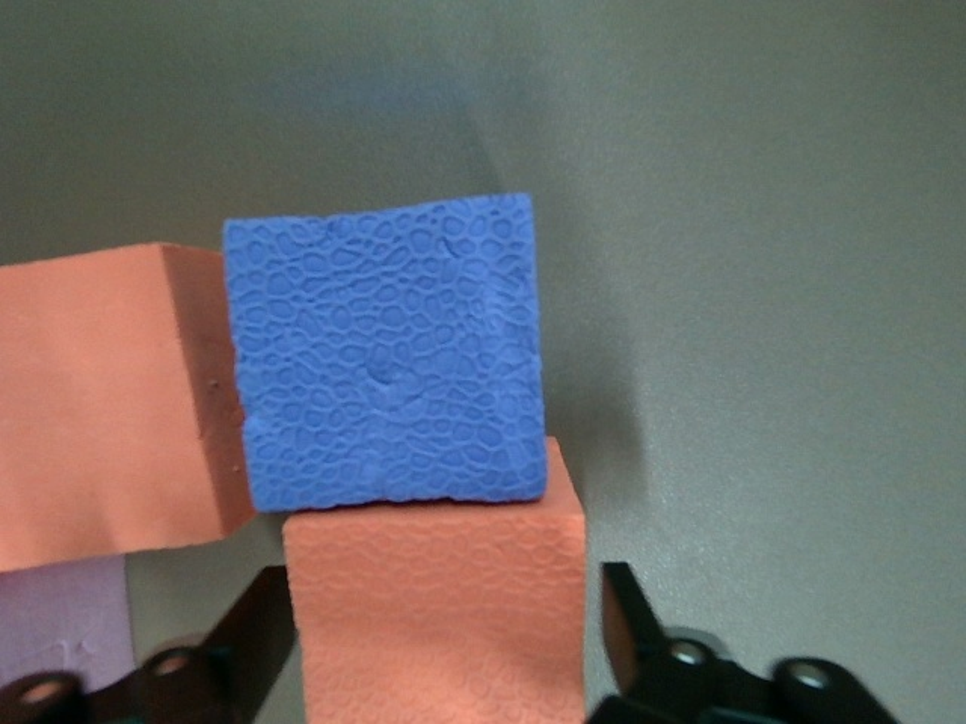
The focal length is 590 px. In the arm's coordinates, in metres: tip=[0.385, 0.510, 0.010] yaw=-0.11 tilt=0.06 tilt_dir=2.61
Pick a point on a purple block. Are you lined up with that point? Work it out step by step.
Purple block: at (67, 622)
Going straight down, the gripper lands at: (447, 576)
Gap right in the image: about -0.103 m
Gap up in the image: about -0.008 m
Image right, in the arm's axes = (cos(yaw), sin(yaw)) = (cos(-0.11), sin(-0.11)) = (0.994, -0.110)
Image up, in the arm's axes = (-sin(yaw), cos(yaw)) = (0.110, 0.994)
Move = gap right * image right + gap up * image up = -0.103 * (0.994, -0.110) + (-0.008) * (0.110, 0.994) = (-0.103, 0.003) m
Goal = tip + move = (0.385, 0.510) + (-0.103, 0.003) = (0.282, 0.513) m
Distance to move = sqrt((-0.103)^2 + 0.003^2) = 0.103 m
Lined up (within 0.02 m)? 0.103 >= 0.02, so no
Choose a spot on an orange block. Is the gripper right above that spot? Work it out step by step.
Orange block: at (435, 602)
Going straight down, the gripper lands at: (447, 576)
Gap right in the image: about 0.004 m
Gap up in the image: about 0.019 m (measured parallel to the ground, though from here the point appears below the landing spot)
Image right, in the arm's axes = (cos(yaw), sin(yaw)) = (cos(-0.11), sin(-0.11)) = (0.994, -0.110)
Image up, in the arm's axes = (-sin(yaw), cos(yaw)) = (0.110, 0.994)
Move = gap right * image right + gap up * image up = 0.004 * (0.994, -0.110) + 0.019 * (0.110, 0.994) = (0.006, 0.018) m
Goal = tip + move = (0.385, 0.510) + (0.006, 0.018) = (0.391, 0.528) m
Distance to move = sqrt(0.006^2 + 0.018^2) = 0.019 m
Lined up (within 0.02 m)? 0.019 < 0.02, so yes
